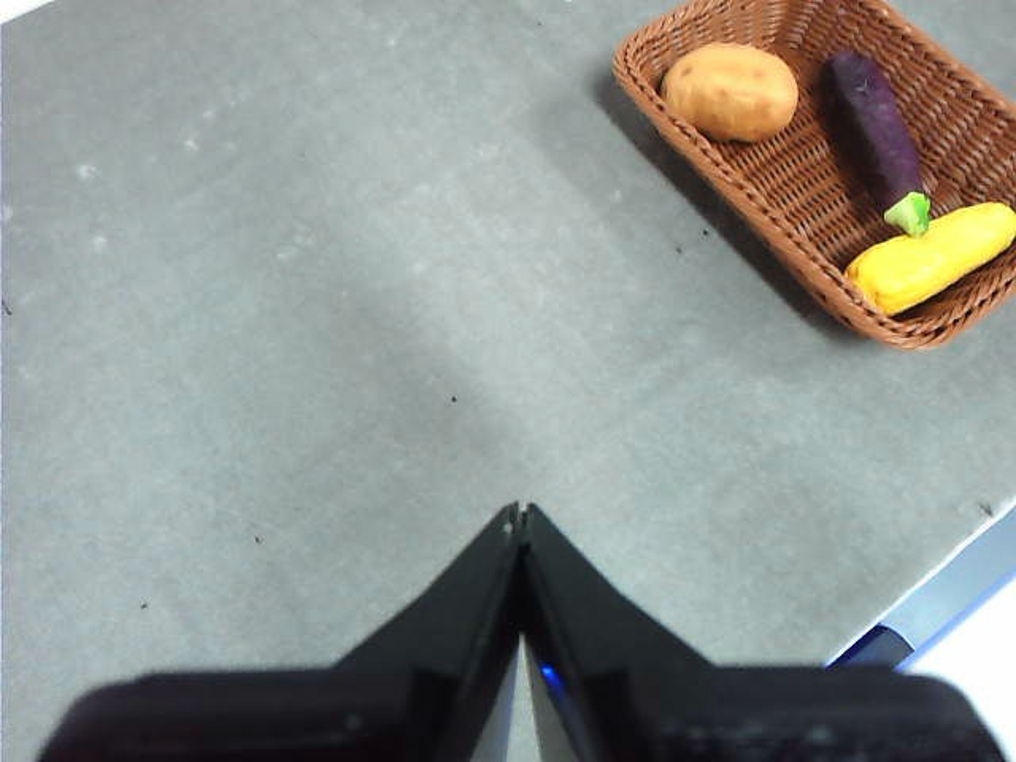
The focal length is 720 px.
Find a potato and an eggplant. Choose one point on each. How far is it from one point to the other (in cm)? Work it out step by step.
Potato: at (732, 91), depth ≈ 49.2 cm
Eggplant: at (877, 135), depth ≈ 48.7 cm
Gap across the image ≈ 10.1 cm
Depth gap = 49.2 − 48.7 = 0.5 cm
Straight-line distance = √(gap across the image² + depth gap²) = √(10.1² + 0.5²) = 10.1 cm
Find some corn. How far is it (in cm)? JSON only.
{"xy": [931, 257], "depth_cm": 44.0}
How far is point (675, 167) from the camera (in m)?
0.540
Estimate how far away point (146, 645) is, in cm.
41.9
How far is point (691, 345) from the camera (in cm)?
48.2
